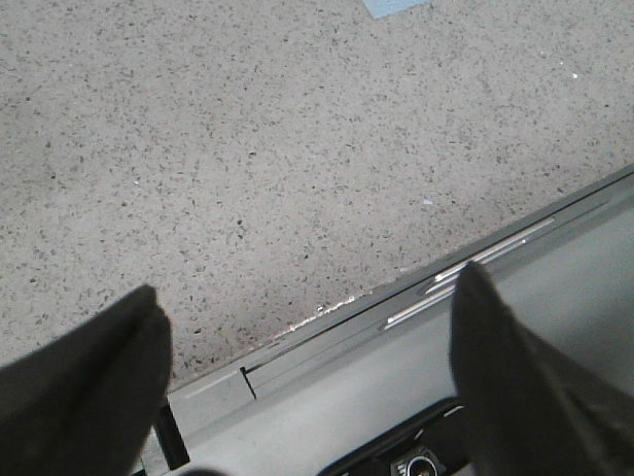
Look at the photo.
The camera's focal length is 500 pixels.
- how far is the spot at [420, 240] from the spot at [104, 348] in real life
- A string stretched from the spot at [104, 348] to the spot at [420, 240] would measure 210 millimetres.
- Distance from the spot at [412, 26] to the spot at [47, 185]?
- In the real scene, the spot at [47, 185] and the spot at [412, 26] are separated by 237 millimetres, point to point.
- What is the depth value of the spot at [412, 26]?
- In this image, the depth of the spot at [412, 26] is roughly 323 millimetres.
